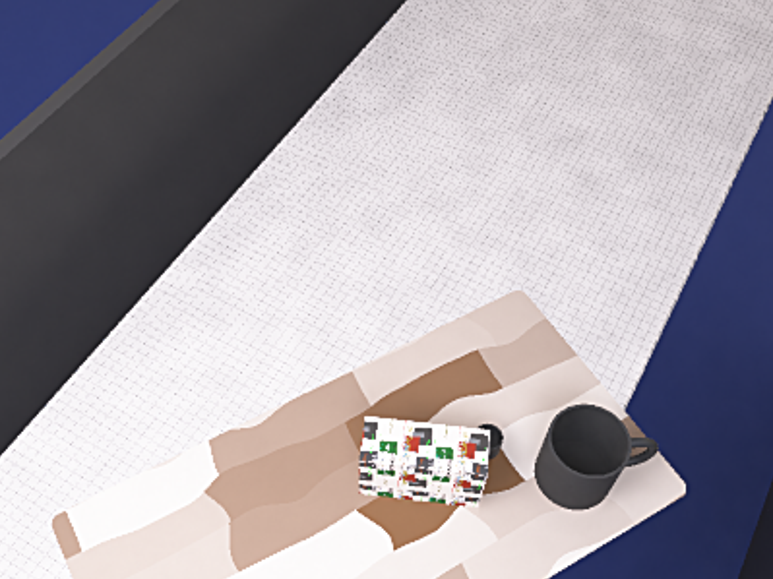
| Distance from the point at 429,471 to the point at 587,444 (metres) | 0.20 |
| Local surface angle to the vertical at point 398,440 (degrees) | 90 |
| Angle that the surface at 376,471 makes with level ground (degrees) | 89 |
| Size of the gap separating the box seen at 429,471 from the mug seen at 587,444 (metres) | 0.06 |
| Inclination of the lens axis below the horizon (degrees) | 53 |
